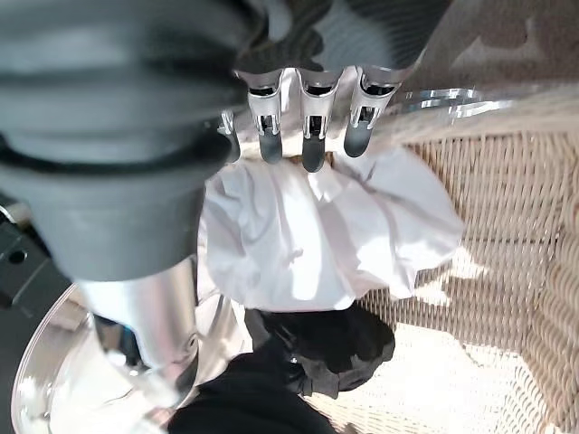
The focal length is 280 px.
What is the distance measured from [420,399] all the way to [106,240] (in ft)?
1.392

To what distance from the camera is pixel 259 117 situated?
143 mm

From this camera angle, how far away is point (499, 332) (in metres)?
0.284

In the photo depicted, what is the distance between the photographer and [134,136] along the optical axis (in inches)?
1.86

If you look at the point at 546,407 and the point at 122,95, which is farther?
the point at 546,407

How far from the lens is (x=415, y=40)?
7.3 cm

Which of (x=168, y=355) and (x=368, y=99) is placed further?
(x=368, y=99)

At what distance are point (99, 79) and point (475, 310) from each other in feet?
1.136

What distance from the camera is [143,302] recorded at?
6.5cm

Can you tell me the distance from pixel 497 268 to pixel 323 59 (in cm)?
27.4

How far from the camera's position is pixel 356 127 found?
0.472ft

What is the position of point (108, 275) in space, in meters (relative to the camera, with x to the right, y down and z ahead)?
(-0.035, 0.009, 0.060)

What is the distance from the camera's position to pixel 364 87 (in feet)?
0.387

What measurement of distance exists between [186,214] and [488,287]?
1.009ft

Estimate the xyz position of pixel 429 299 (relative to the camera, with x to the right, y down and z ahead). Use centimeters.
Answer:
(16.1, 7.2, 30.0)

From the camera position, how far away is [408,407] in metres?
0.371
